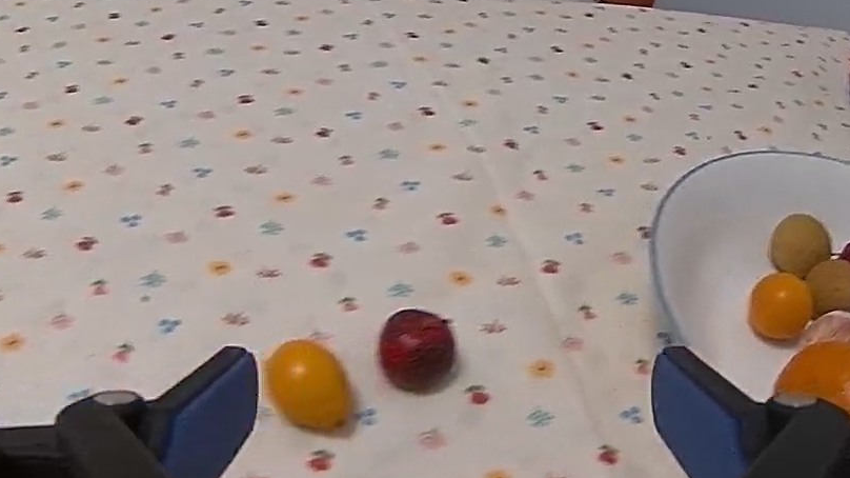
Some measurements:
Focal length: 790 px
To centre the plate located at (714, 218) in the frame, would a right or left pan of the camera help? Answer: Right.
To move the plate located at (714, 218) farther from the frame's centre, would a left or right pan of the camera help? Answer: Left.
